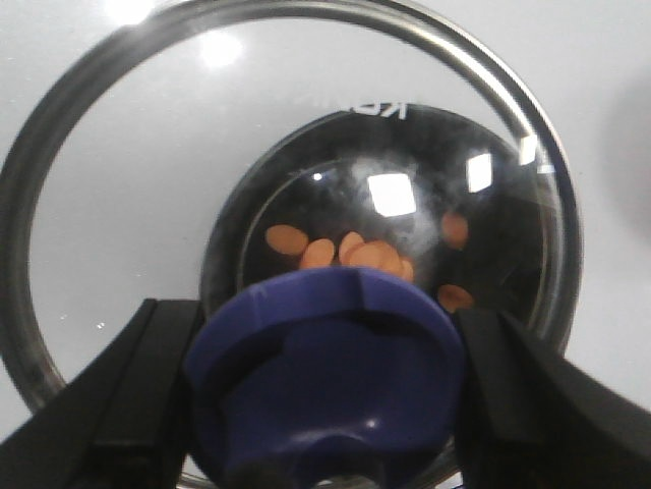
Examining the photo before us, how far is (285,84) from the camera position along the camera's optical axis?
31.2 cm

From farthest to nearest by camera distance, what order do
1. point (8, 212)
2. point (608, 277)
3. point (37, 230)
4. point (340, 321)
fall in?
1. point (608, 277)
2. point (37, 230)
3. point (8, 212)
4. point (340, 321)

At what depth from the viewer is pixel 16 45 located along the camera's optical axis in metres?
0.29

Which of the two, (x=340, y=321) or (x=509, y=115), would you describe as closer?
(x=340, y=321)

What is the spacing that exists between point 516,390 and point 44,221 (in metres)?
0.29

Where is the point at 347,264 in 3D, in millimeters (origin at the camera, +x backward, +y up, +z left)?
(-308, -26, -13)

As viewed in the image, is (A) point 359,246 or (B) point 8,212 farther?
(A) point 359,246

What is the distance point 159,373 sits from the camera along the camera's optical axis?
8.3 cm

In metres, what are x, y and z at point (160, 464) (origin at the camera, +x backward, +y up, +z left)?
(-0.075, -0.036, 0.025)

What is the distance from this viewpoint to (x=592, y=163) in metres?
0.34

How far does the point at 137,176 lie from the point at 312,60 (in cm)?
12.9

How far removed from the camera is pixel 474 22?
1.084 feet

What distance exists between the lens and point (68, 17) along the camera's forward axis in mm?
299

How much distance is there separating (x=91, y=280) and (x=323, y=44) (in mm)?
202

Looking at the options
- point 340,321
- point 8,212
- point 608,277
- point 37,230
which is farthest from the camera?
point 608,277

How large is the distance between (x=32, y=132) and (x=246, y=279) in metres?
0.17

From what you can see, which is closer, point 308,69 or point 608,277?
point 308,69

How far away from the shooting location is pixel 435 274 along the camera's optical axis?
0.30m

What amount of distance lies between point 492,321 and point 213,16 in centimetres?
10.8

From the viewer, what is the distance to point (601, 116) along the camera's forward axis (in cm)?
34.1

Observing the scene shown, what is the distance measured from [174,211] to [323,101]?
11.5 centimetres

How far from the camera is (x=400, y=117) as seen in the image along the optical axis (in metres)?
0.25

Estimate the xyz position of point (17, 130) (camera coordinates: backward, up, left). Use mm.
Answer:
(-294, 53, 180)
